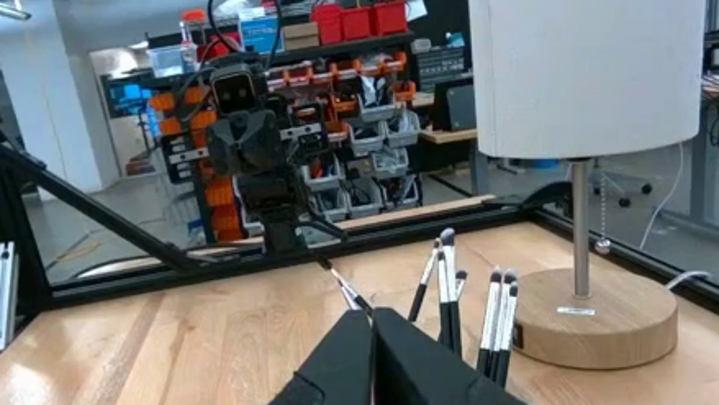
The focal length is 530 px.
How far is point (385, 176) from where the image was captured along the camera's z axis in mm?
2250

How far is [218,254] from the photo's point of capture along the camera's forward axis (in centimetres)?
77.1

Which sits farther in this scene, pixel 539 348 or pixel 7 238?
pixel 7 238

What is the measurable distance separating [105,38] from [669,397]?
482.4 cm

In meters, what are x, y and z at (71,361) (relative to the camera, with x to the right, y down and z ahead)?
(-0.315, 0.173, 0.538)

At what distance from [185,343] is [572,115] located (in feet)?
1.410

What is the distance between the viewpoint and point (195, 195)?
2.499 metres

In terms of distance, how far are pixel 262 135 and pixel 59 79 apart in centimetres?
453.0

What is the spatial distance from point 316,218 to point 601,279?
399 mm

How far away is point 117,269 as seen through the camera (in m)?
0.781

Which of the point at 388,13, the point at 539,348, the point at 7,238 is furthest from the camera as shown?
the point at 388,13

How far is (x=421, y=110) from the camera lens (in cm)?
237.9

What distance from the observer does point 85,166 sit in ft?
14.456

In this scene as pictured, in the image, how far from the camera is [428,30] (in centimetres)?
378.4

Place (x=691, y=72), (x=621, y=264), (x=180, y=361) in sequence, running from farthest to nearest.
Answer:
1. (x=621, y=264)
2. (x=180, y=361)
3. (x=691, y=72)

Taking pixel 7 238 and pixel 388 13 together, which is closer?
pixel 7 238

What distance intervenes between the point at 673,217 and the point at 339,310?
2.761m

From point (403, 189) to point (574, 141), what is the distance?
194.4 cm

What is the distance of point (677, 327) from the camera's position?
0.438 metres

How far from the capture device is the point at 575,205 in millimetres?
454

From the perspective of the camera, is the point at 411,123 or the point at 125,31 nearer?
the point at 411,123

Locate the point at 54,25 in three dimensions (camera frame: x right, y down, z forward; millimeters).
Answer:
(-2500, -1452, 4198)

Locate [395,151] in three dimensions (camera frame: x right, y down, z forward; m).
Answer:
(0.142, -0.206, 2.222)
